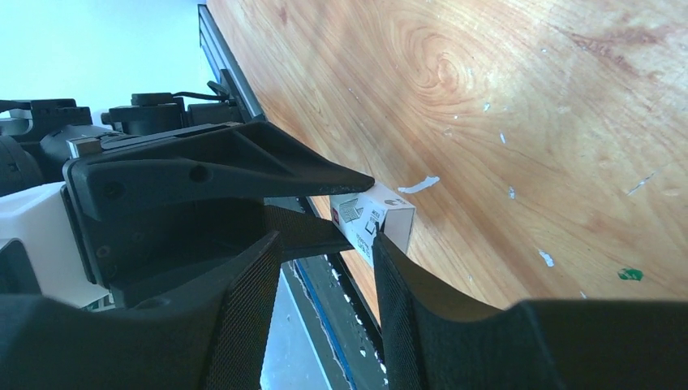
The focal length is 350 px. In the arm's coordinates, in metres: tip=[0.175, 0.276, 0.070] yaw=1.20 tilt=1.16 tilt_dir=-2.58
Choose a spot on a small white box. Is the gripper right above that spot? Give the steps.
Small white box: pixel (362, 209)
Spot straight below the gripper: (430, 216)
Error right in the picture: about -0.006 m
Error up in the picture: about 0.008 m
Picture right, in the arm's axes = (cos(yaw), sin(yaw)) = (cos(1.20), sin(1.20)) = (0.362, 0.932)
Picture up, in the arm's axes = (-sin(yaw), cos(yaw)) = (-0.932, 0.362)
Move = error right * picture right + error up * picture up = -0.006 * (0.362, 0.932) + 0.008 * (-0.932, 0.362) = (-0.010, -0.003) m
New position = tip + move = (0.175, 0.276) + (-0.010, -0.003) = (0.165, 0.273) m
Length of the move = sqrt((-0.010)^2 + (-0.003)^2) = 0.010 m
Lined up (within 0.02 m)? 0.010 < 0.02, so yes
